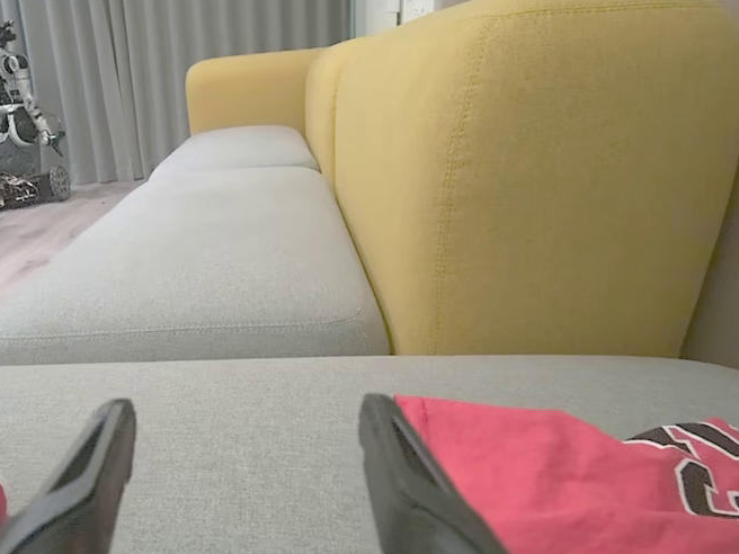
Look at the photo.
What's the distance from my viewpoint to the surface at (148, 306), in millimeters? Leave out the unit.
686
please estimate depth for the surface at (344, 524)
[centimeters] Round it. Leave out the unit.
30
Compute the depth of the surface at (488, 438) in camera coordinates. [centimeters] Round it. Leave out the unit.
32
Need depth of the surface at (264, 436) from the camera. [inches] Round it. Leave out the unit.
15
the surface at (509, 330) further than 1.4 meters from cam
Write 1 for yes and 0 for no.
0
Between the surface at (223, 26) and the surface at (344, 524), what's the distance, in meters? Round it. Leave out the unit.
3.74
